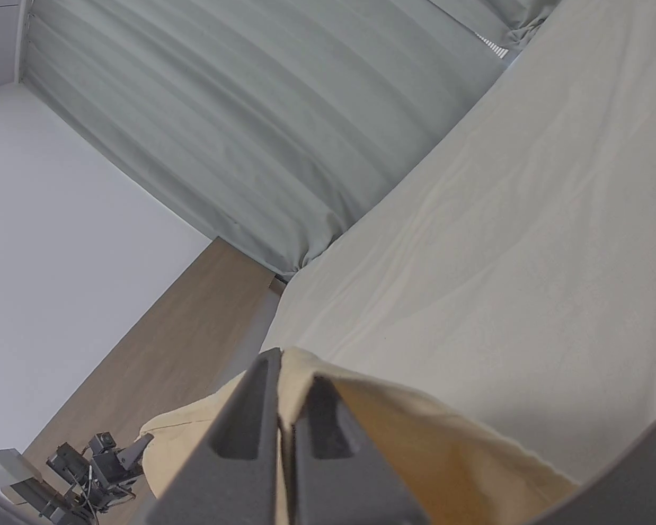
Question: Measured from the camera, is the point at (408, 326) farther than the point at (227, 190)?
Answer: no

Question: Depth estimate for the point at (222, 88), please. Roughly is fine.
Answer: 37 in

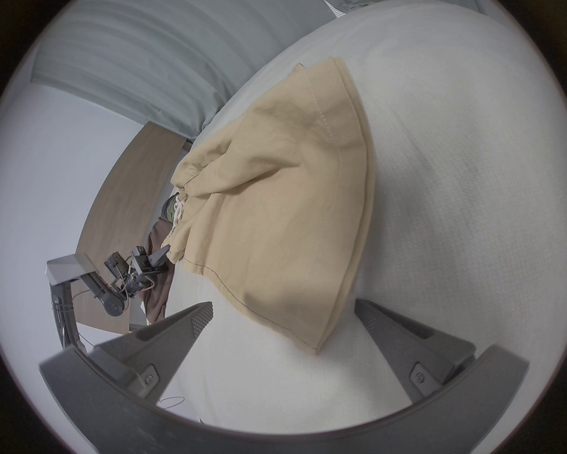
Question: Measured from the camera, is the point at (203, 190) farther than the point at (311, 338)?
Answer: yes

Question: Depth estimate for the point at (248, 303), please. Roughly is fine.
Answer: 5 in

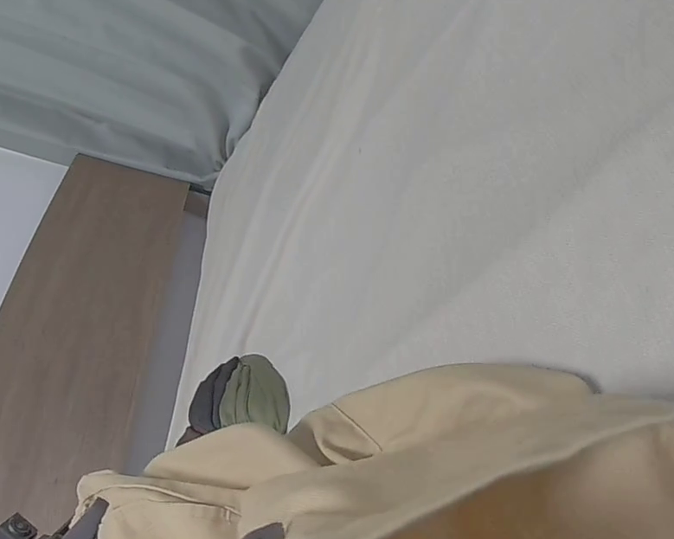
Question: Measured from the camera, is the point at (240, 482) farther than the point at (83, 156)?
Answer: no

Question: Depth estimate for the point at (60, 202), please. Roughly is fine.
Answer: 46 in

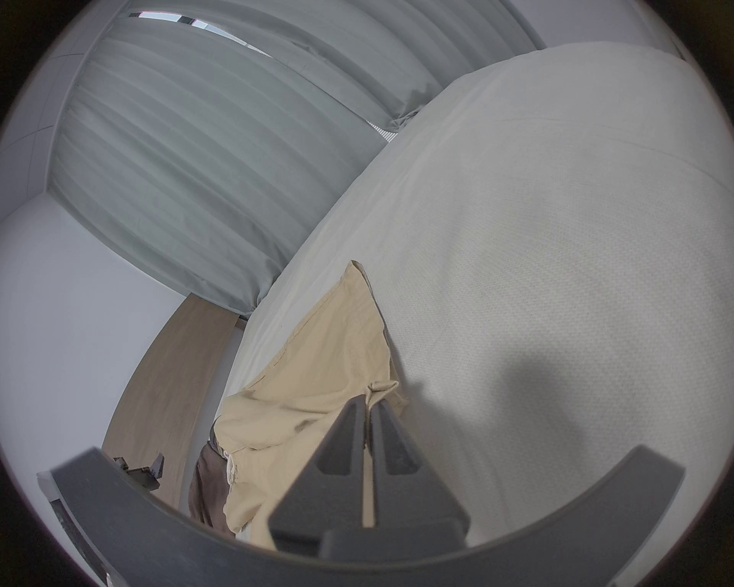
Question: Measured from the camera, is the point at (317, 329) farther than the point at (227, 264)?
Answer: no

Question: Depth estimate for the point at (355, 261), please. Roughly is fine.
Answer: 12 in

